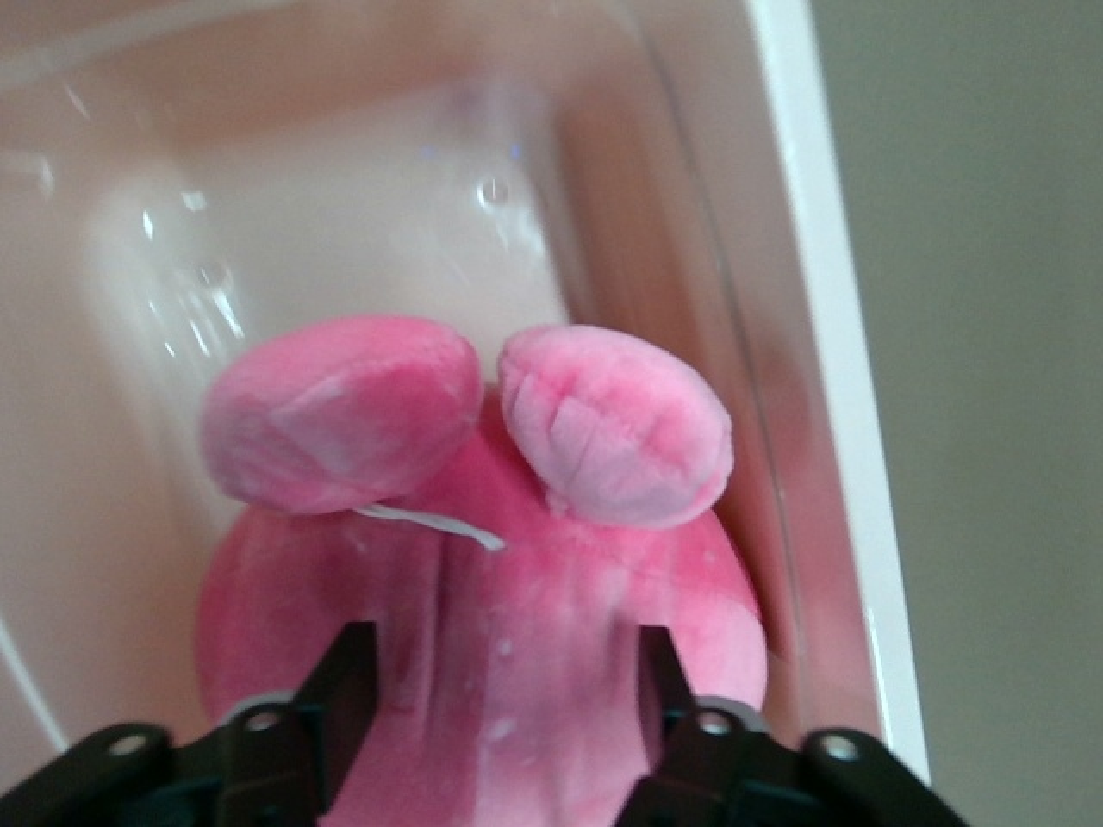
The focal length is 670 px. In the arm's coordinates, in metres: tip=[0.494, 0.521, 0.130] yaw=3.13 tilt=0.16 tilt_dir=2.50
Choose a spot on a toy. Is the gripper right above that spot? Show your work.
Toy: pixel (514, 524)
Where the gripper would land: (511, 658)
Gap right in the image ≈ 0.002 m
Gap up in the image ≈ 0.029 m
Image right, in the arm's axes = (cos(yaw), sin(yaw)) = (cos(3.13), sin(3.13)) = (-1.000, 0.012)
Image up, in the arm's axes = (-sin(yaw), cos(yaw)) = (-0.012, -1.000)
Move = gap right × image right + gap up × image up = 0.002 × (-1.000, 0.012) + 0.029 × (-0.012, -1.000) = (-0.002, -0.029) m
New position = tip + move = (0.494, 0.521) + (-0.002, -0.029) = (0.492, 0.492) m
Length of the move = √((-0.002)² + (-0.029)²) = 0.029 m
Lined up (within 0.02 m)? 0.029 ≥ 0.02, so no
